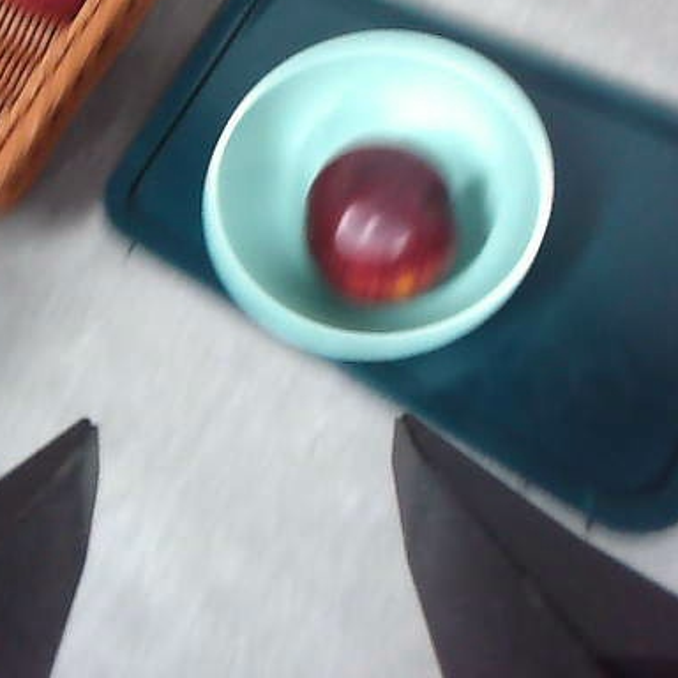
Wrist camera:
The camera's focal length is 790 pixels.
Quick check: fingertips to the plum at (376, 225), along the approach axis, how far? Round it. ~6 inches
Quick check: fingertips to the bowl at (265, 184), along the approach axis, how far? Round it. ~8 inches
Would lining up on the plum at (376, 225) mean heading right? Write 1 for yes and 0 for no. 1
